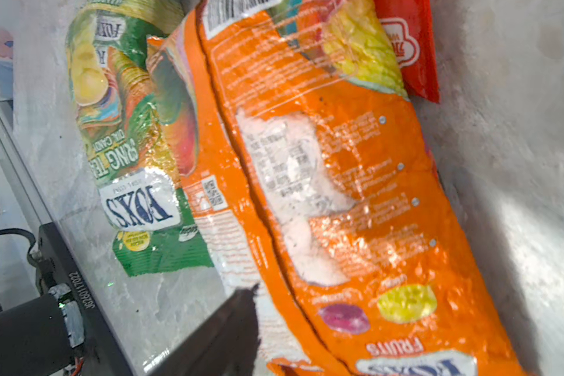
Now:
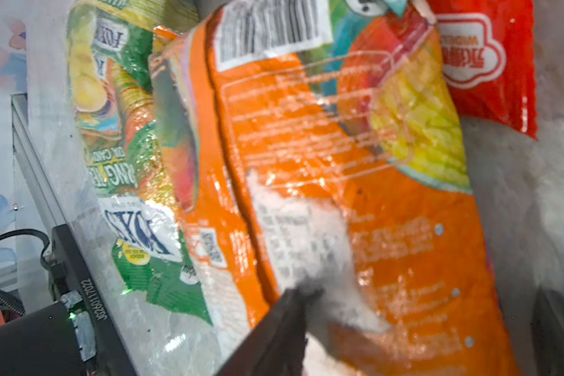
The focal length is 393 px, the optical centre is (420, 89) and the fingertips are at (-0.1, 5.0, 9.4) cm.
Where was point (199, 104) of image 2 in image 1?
[194, 69]
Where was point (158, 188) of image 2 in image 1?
[155, 151]
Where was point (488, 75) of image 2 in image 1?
[407, 62]
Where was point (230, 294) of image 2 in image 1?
[232, 229]
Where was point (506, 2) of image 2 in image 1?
[415, 9]
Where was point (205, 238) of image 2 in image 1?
[208, 187]
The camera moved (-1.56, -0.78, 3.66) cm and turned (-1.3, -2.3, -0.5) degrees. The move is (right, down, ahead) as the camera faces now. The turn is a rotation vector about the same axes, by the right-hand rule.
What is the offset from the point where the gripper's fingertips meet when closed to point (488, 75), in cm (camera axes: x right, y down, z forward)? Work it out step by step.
Same point in image 1: (407, 62)
Lens distortion: small
Corrected for the turn = (407, 62) rotated by (1.3, 2.3, 0.5) degrees = (423, 53)
Parallax in x = 423 − 488 = -65 px
Pixels from centre = 423 − 420 = 3 px
Depth = (focal length × move right − pixels from centre × move ahead) / parallax = (393 × (-1.56) − 3 × 3.66) / (-65) = (-613.08 − 10.98) / (-65) = -624.06 / (-65) = 9.6 cm
Right of the camera = (x − centre x) × depth / focal length = (488 − 420) × 9.6 / 393 = 1.7 cm
Down from the camera = (y − centre y) × depth / focal length = (75 − 89) × 9.6 / 393 = -0.3 cm
Offset = (right, down, depth) − fingertips = (1.7, -0.3, 9.6) − (-0.1, 5.0, 9.4) = (1.8, -5.3, 0.2) cm
If I closed now, would that point be between the fingertips? no
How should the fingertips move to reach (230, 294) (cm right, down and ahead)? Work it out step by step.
Same point in image 1: (232, 229)
Lens distortion: small
Corrected for the turn = (232, 229) rotated by (1.3, 2.3, 0.5) degrees = (251, 215)
Parallax in y = 215 − 294 = -79 px
Pixels from centre = 215 − 89 = 126 px
Depth = (focal length × move down − pixels from centre × move ahead) / parallax = (393 × (-0.78) − 126 × 3.66) / (-79) = (-306.54 − 461.16) / (-79) = -767.7 / (-79) = 9.7 cm
Right of the camera ≈ -4.7 cm
Down from the camera ≈ 4.7 cm
Offset = (right, down, depth) − fingertips = (-4.7, 4.7, 9.7) − (-0.1, 5.0, 9.4) = (-4.6, -0.3, 0.3) cm
If I closed now, would that point be between the fingertips? maybe
